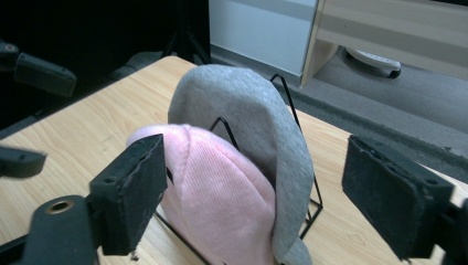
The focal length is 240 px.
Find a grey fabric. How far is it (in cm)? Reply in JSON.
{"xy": [226, 92], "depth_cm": 22.3}
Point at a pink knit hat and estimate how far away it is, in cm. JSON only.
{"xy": [219, 201], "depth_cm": 17.1}
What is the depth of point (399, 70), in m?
1.539
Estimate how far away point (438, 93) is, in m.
1.456
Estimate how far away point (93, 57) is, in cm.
132.0
